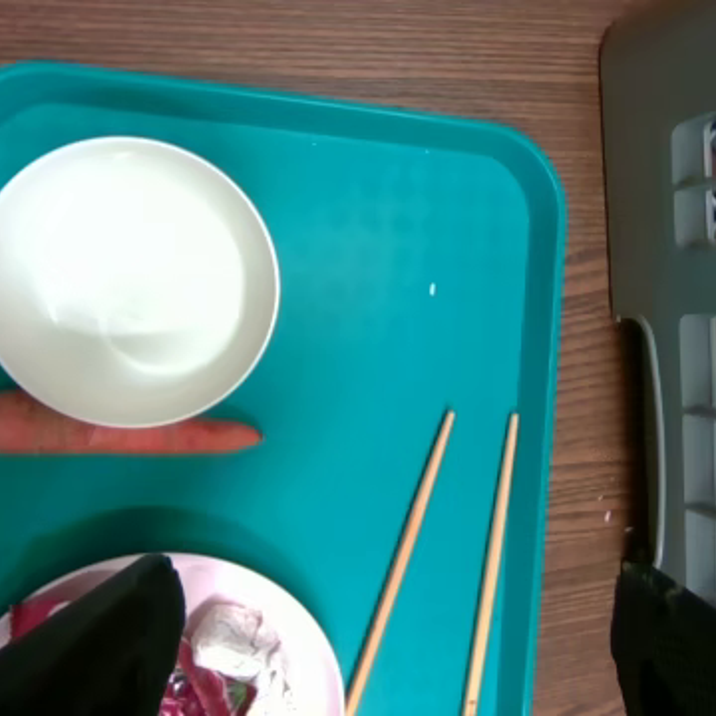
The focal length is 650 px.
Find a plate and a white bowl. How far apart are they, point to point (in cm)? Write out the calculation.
Plate: at (219, 579), depth ≈ 31.4 cm
White bowl: at (126, 265), depth ≈ 29.9 cm
Offset in the image plane ≈ 15.6 cm
Depth offset = 31.4 - 29.9 = 1.5 cm
Total distance = √(offset in the image plane² + depth offset²) = √(15.6² + 1.5²) = 15.7 cm
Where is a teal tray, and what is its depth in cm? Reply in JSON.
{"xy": [408, 199], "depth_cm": 34.2}
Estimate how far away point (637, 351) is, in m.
0.394
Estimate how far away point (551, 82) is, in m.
0.364
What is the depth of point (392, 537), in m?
0.354
